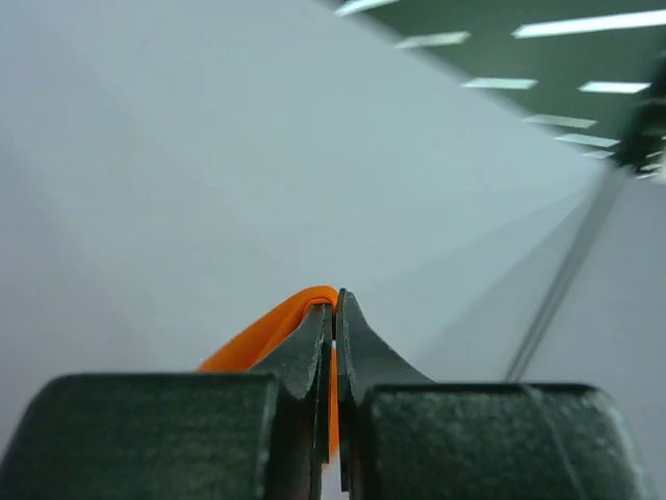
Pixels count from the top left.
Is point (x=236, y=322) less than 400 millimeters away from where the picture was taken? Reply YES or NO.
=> NO
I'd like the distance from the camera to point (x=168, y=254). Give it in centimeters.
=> 53.9
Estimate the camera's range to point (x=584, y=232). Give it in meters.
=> 0.909
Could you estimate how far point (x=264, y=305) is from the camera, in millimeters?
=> 627
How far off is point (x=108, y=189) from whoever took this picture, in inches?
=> 19.0
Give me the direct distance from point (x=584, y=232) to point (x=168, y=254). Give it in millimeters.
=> 863
